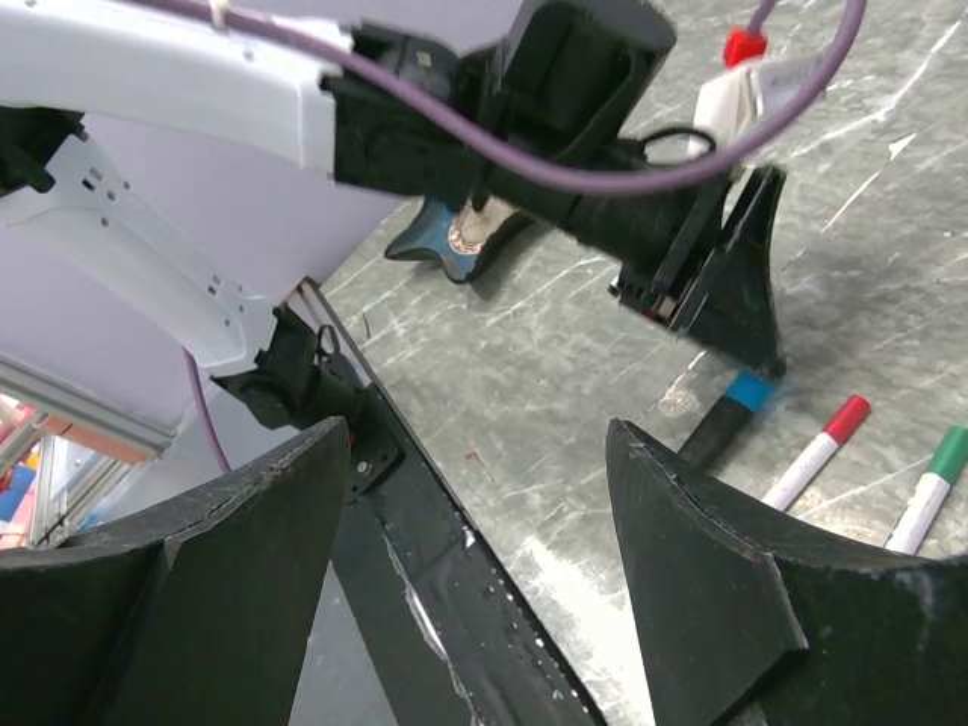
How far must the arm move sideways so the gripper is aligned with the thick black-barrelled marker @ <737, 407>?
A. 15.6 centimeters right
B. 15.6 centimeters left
A

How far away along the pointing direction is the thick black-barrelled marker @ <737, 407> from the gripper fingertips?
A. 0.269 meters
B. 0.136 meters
B

